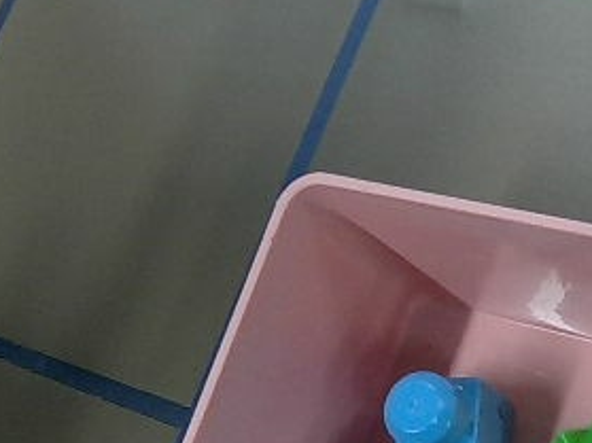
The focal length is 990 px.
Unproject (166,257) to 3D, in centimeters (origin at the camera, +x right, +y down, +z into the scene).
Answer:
(-6.2, 1.8, 49.0)

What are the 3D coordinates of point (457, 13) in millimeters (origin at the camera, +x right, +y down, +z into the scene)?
(75, -96, 462)

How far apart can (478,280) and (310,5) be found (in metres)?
0.203

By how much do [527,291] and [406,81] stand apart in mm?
148

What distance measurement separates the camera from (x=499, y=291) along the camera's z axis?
0.360 m

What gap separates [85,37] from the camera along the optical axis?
575 mm

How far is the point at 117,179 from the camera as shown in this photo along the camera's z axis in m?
0.524

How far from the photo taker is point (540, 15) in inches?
17.30

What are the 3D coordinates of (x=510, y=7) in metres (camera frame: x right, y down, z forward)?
(0.097, -0.097, 0.449)

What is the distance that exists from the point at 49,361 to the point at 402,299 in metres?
0.194

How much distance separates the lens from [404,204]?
318 millimetres

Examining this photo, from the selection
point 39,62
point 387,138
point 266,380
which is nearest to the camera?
point 266,380

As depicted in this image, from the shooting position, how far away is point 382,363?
40.3 cm

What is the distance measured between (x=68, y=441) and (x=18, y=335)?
0.226ft

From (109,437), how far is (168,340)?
2.06 inches

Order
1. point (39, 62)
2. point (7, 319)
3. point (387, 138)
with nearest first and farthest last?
point (387, 138) → point (7, 319) → point (39, 62)

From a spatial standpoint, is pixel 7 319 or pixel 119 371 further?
pixel 7 319

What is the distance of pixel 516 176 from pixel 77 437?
238 mm

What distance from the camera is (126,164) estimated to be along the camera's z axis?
526mm

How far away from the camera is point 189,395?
1.487 feet

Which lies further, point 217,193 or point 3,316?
point 3,316

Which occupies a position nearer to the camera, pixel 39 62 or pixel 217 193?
pixel 217 193

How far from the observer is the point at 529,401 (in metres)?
0.371
